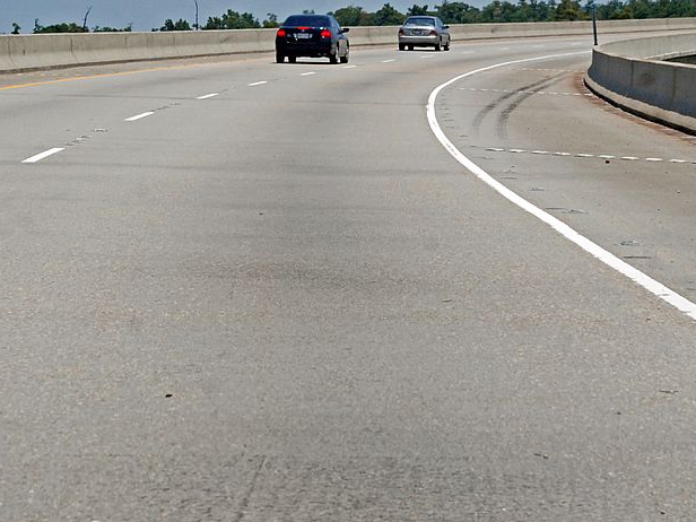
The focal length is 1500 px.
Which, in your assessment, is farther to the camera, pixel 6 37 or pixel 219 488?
pixel 6 37

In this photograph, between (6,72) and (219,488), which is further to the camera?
(6,72)

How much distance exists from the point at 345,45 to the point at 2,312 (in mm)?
44687

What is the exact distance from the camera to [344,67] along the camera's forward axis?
4850cm

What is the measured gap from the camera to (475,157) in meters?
18.9

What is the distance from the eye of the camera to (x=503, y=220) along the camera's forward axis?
1271 centimetres

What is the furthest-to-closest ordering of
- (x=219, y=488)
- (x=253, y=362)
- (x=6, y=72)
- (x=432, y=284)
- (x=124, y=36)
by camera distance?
(x=124, y=36)
(x=6, y=72)
(x=432, y=284)
(x=253, y=362)
(x=219, y=488)

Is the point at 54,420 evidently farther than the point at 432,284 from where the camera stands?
No

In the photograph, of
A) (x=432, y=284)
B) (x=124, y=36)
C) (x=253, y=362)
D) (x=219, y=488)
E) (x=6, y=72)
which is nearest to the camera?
(x=219, y=488)

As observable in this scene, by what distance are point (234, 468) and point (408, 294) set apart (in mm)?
3790

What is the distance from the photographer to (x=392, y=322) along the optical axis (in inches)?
328

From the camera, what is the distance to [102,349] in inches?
294

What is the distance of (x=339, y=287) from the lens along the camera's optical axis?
9.42 metres

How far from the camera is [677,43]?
58.7 meters

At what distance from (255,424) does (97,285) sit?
3.38m

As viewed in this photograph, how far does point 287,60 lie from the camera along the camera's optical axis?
179 feet

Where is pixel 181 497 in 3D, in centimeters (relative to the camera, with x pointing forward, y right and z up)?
(518, -58, -82)

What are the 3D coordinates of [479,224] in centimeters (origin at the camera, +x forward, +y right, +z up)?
(1245, 109, 30)

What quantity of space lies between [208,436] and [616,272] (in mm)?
4858

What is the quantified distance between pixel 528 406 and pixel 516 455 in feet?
2.53

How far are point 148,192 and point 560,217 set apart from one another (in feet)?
12.8

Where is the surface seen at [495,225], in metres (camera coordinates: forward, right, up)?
(12.41, 1.21, 0.29)

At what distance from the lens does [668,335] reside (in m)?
8.10
